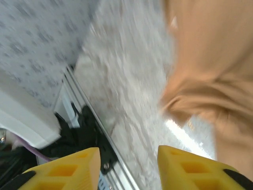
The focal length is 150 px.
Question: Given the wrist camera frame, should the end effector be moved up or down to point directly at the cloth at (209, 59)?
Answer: Up.

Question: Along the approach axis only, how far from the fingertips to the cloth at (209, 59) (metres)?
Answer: 0.149 m.

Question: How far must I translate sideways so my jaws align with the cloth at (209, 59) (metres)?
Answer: 0.117 m to the right.

